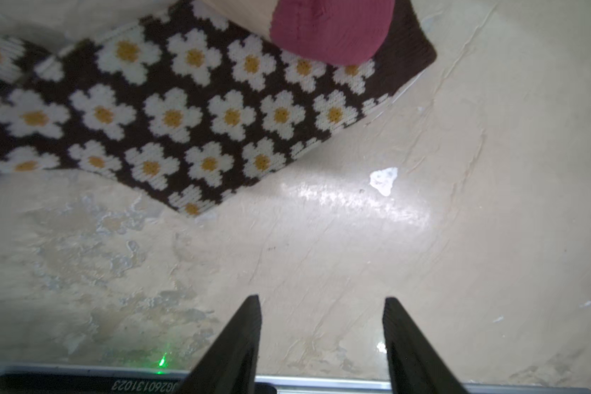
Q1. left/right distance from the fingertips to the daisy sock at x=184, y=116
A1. 6.1 cm left to line up with the daisy sock at x=184, y=116.

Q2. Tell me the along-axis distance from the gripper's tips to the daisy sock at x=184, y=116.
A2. Approximately 3.7 cm.

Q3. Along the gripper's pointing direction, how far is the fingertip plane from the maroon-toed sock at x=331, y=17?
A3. 4.1 cm ahead.

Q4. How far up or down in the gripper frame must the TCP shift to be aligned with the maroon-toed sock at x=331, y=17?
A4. 9.7 cm up.

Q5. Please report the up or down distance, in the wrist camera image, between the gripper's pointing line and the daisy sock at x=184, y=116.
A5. 6.4 cm up in the wrist view.

